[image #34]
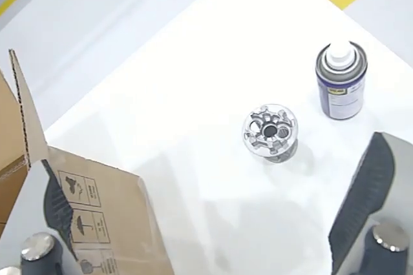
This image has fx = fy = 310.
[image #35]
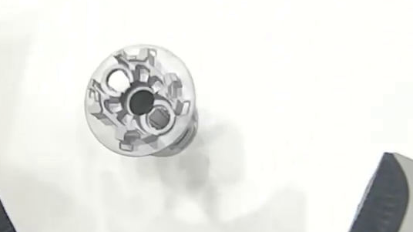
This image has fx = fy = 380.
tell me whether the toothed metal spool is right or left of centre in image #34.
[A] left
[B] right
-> [B] right
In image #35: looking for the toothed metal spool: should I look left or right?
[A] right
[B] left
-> [B] left
